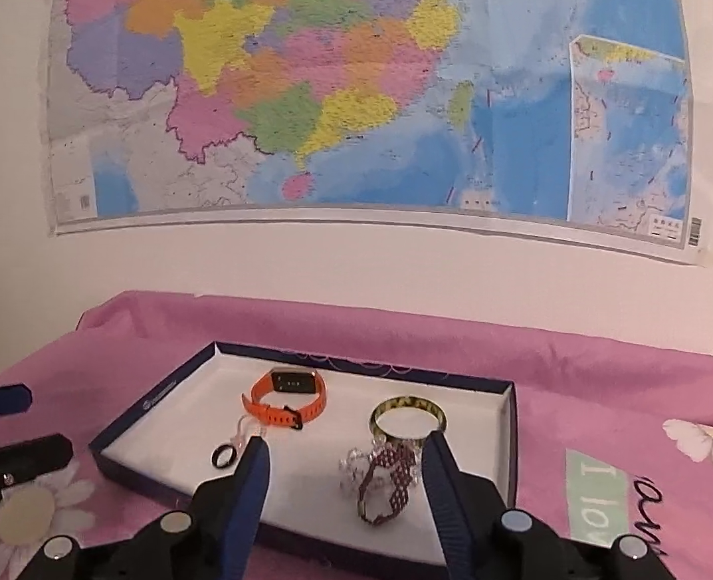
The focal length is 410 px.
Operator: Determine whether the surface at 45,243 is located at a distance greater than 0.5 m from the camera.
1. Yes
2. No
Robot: 1.
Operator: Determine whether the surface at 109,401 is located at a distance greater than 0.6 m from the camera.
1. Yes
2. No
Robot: 2.
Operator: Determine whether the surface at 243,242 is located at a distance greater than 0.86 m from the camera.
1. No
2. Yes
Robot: 1.
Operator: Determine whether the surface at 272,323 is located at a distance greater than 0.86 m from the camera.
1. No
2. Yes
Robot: 1.
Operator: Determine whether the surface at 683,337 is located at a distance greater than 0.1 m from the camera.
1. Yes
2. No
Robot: 1.
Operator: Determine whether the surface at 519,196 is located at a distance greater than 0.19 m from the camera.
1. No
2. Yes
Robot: 2.
